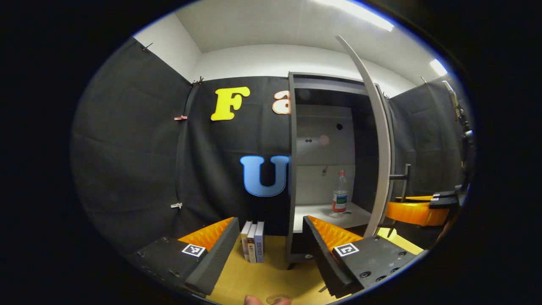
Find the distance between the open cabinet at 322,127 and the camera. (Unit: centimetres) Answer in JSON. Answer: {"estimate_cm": 69.5}
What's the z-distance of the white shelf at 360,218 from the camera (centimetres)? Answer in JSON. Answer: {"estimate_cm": 42.4}
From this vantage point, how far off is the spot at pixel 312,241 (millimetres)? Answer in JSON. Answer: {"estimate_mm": 94}
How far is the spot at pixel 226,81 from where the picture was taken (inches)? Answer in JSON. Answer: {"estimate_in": 36.7}
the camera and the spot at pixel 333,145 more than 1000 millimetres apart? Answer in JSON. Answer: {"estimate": false}
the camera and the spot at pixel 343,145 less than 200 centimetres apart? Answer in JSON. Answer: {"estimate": true}
